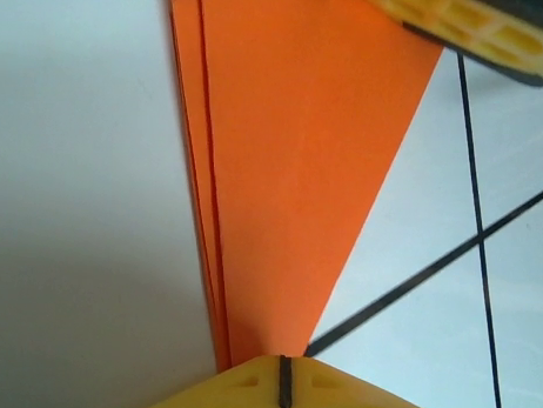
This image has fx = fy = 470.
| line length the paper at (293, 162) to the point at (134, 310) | 4.6 centimetres |
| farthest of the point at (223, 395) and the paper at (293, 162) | the paper at (293, 162) |
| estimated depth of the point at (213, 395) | 7.4 centimetres |
